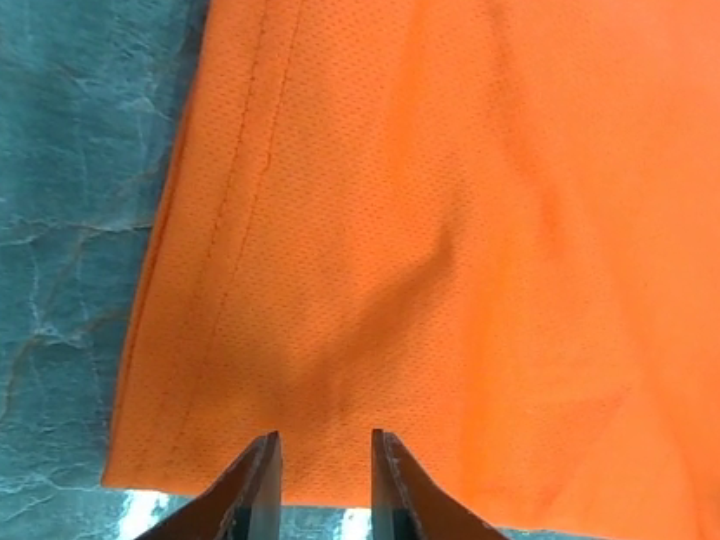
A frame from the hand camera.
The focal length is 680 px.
My fingers vs the cloth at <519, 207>: how far apart, left to right (centimeters)? -> right 5.2 cm
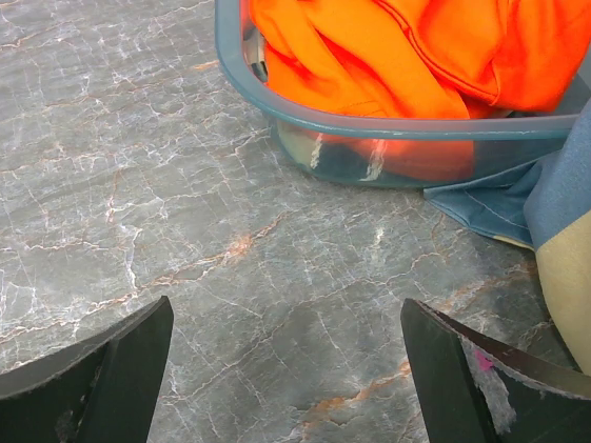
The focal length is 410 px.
My fingers vs the cloth at <562, 204>: how far apart, left to right (centimeters)? -> right 11.6 cm
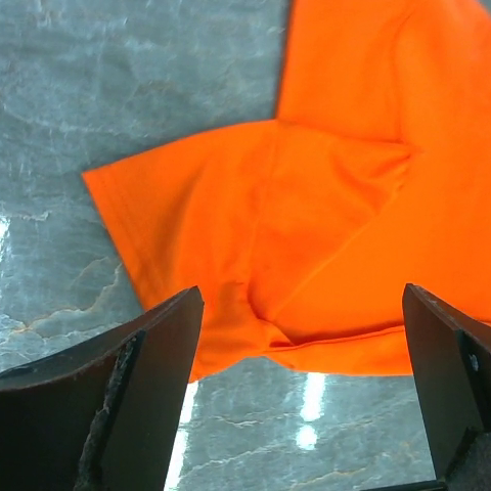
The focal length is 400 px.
My fingers vs the cloth at <437, 189>: how far apart, left to right (centimeters)? -> right 13.5 cm
